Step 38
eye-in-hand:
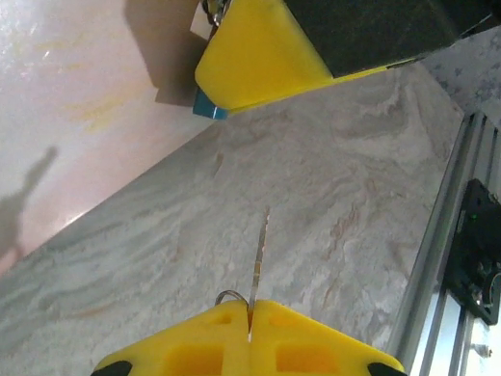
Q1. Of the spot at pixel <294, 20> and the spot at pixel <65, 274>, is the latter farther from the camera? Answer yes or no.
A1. Yes.

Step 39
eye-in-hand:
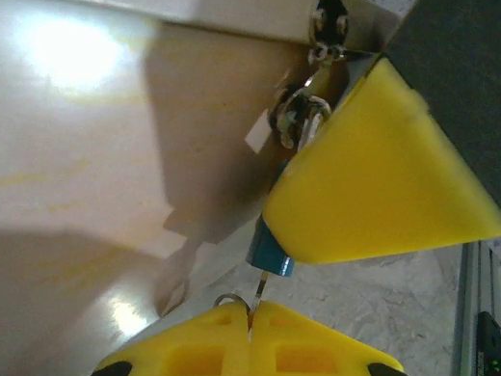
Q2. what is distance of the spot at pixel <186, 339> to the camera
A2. 72 millimetres.

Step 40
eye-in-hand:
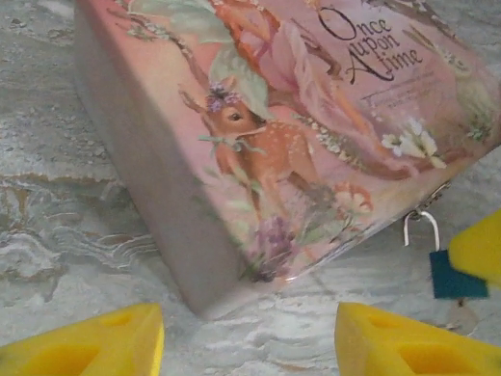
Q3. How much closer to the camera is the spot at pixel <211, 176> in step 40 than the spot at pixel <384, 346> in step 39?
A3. 173 millimetres.

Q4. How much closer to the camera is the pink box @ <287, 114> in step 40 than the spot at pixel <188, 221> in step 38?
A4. 86 millimetres.

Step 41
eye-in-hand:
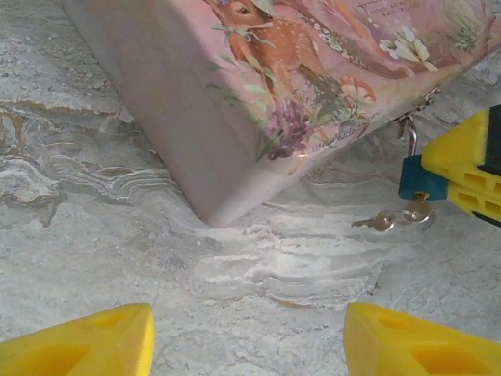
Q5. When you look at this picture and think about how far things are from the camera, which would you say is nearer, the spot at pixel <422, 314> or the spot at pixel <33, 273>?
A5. The spot at pixel <33, 273>.

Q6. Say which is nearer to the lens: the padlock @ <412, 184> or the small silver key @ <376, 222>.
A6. The padlock.

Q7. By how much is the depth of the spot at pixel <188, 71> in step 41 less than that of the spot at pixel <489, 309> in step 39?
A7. 353 millimetres.

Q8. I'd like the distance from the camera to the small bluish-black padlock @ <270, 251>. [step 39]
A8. 81 millimetres.

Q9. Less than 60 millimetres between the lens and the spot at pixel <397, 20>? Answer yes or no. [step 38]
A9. No.

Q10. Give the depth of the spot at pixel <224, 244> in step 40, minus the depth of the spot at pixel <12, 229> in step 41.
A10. -30 millimetres.

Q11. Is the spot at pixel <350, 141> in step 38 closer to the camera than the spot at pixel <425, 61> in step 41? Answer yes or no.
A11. No.

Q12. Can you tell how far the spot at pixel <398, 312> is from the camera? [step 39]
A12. 352 millimetres.

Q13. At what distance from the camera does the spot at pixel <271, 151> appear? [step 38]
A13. 330 millimetres.

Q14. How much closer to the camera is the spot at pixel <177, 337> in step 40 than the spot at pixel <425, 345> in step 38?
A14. 137 millimetres.

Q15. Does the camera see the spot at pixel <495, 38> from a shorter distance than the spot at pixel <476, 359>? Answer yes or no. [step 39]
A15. Yes.

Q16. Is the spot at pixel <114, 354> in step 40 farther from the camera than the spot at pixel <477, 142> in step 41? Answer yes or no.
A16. No.

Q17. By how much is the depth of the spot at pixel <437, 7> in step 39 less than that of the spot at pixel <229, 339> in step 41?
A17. 124 millimetres.

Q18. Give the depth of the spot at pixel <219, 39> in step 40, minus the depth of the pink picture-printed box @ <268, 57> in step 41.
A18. 25 millimetres.

